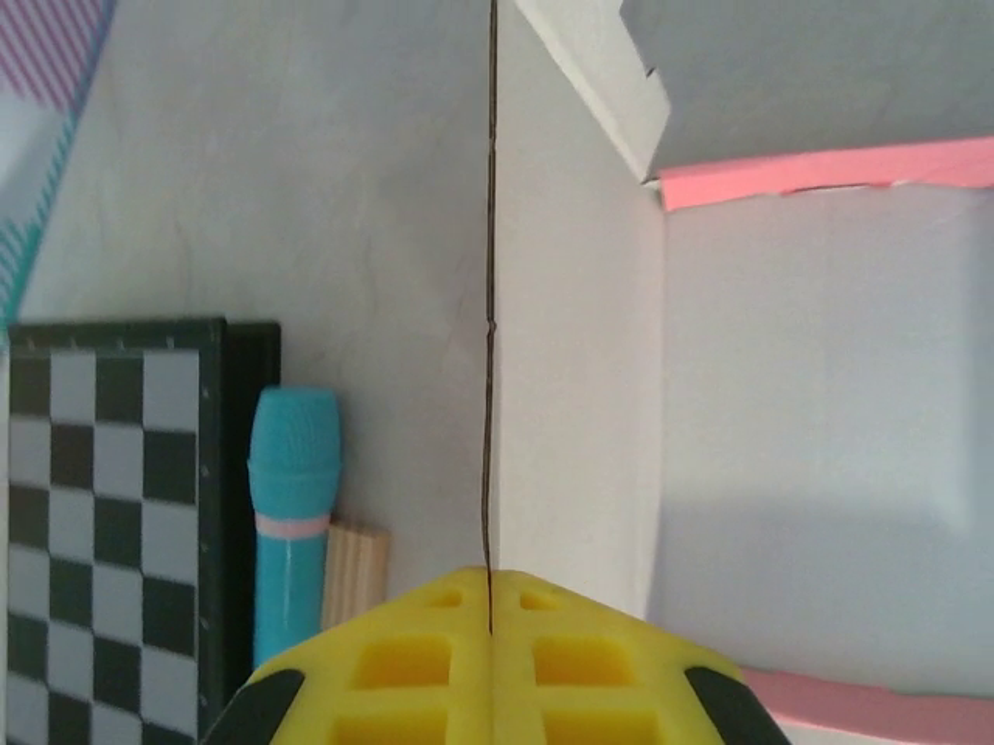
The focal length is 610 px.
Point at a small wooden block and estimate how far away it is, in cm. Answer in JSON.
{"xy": [354, 567], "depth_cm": 30.6}
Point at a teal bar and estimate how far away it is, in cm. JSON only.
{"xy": [292, 512], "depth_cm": 29.3}
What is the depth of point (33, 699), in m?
0.365
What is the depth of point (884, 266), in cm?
22.9
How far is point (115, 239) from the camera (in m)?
0.398
